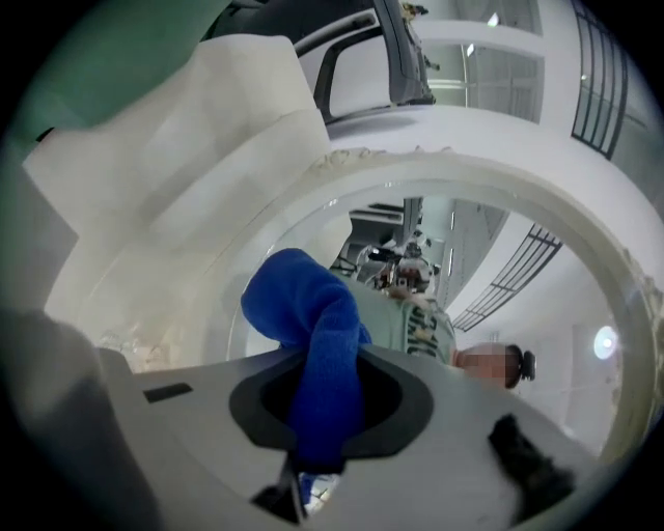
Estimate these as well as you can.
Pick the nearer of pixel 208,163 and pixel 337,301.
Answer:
pixel 337,301
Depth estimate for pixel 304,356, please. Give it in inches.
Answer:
3.3
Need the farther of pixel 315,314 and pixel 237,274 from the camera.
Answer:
pixel 237,274
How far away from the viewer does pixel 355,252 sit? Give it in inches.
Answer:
53.1
